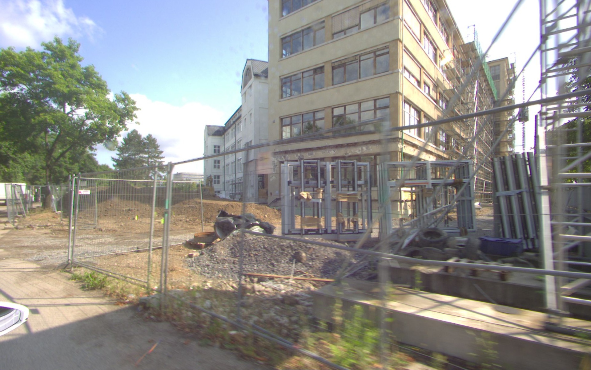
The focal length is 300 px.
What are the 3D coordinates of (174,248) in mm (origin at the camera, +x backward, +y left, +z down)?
(-8613, 3460, 1593)

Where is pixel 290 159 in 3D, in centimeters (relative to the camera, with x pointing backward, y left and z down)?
(-2865, 54, -282)

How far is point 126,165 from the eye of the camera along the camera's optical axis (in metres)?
76.5

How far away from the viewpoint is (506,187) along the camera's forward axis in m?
7.68

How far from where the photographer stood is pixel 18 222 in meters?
16.6

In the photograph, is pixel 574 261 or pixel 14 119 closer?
pixel 574 261

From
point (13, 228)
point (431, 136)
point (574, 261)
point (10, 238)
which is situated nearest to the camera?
point (574, 261)

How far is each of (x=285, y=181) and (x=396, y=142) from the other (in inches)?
618

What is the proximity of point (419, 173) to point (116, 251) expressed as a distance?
29.8 feet

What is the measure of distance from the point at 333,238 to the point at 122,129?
20.6m

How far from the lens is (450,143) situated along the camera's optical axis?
1434 inches

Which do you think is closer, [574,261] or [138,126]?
[574,261]

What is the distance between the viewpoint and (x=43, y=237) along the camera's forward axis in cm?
1196

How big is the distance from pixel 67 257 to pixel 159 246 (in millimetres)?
2315

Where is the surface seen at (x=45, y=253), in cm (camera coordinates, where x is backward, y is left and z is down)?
(-875, 725, 176)

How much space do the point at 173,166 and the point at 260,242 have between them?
3480 mm

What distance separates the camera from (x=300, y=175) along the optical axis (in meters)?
27.9

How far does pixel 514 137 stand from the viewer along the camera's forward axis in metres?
65.9

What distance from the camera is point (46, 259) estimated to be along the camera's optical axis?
7.81 meters

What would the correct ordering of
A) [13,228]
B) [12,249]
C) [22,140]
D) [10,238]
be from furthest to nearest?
[22,140]
[13,228]
[10,238]
[12,249]

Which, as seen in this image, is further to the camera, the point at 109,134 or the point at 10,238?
the point at 109,134

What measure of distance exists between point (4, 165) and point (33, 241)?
26500mm

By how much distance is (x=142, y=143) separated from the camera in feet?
260
